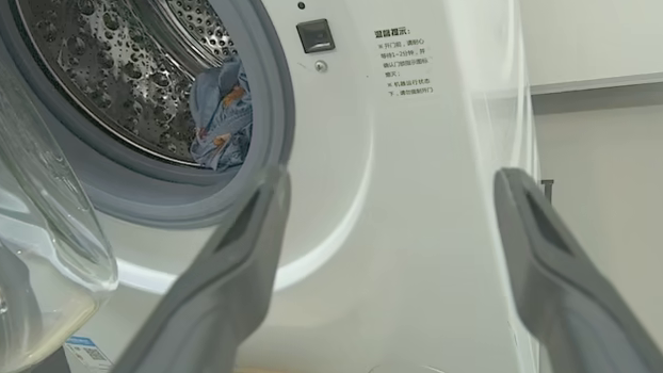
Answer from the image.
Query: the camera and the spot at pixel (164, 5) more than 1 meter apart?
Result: No
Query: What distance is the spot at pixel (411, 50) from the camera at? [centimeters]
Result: Approximately 29.3 centimeters
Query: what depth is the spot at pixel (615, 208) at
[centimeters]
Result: Approximately 74.0 centimeters
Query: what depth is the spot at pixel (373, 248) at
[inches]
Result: Approximately 16.1 inches
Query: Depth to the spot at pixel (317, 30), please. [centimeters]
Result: Approximately 32.2 centimeters
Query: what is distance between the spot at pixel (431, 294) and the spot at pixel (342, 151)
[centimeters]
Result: Approximately 14.0 centimeters
